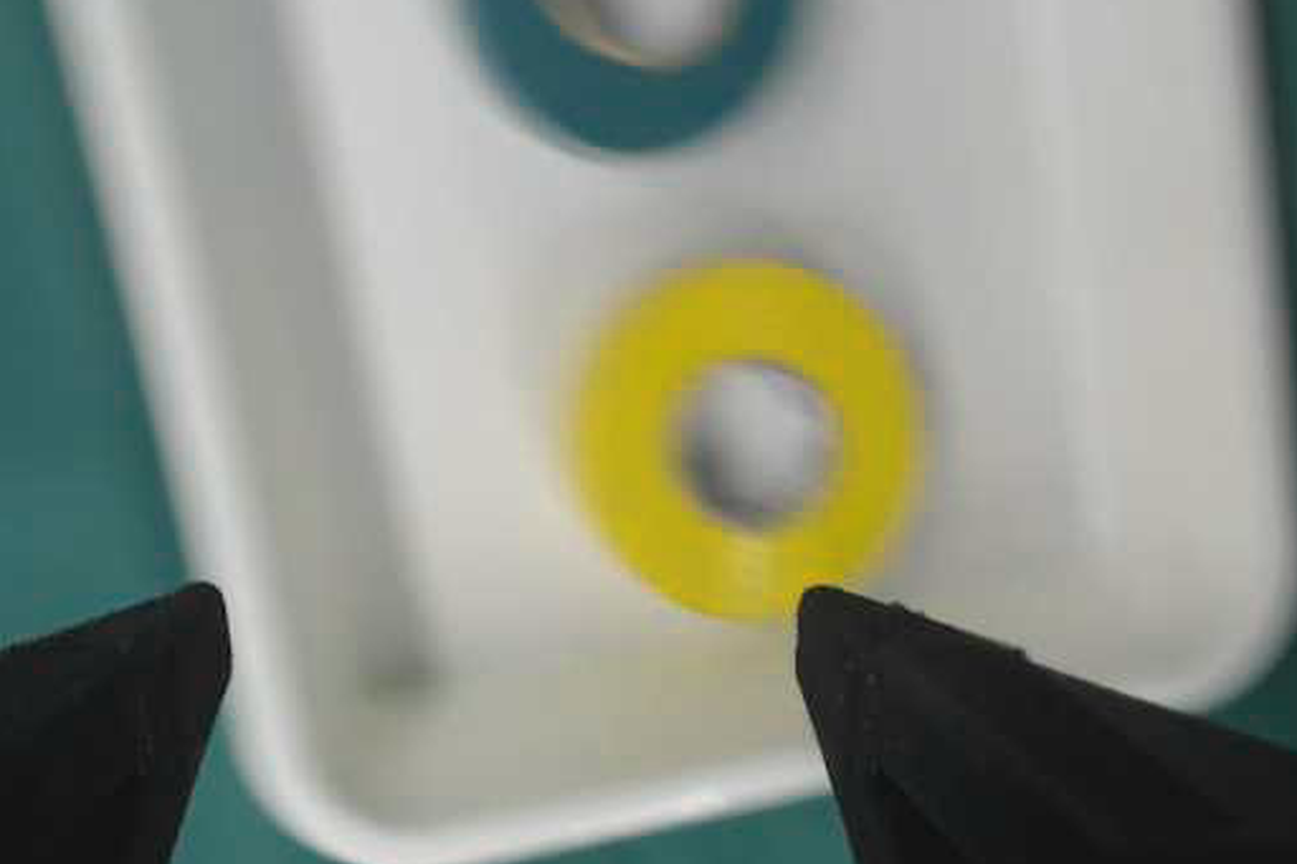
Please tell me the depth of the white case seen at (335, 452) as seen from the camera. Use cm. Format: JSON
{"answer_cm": 33.9}
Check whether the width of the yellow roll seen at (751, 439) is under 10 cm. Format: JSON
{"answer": true}
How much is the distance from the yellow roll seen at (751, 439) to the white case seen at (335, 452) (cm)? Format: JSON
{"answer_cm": 8.7}
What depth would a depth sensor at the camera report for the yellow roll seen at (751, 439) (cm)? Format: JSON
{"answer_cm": 34.9}
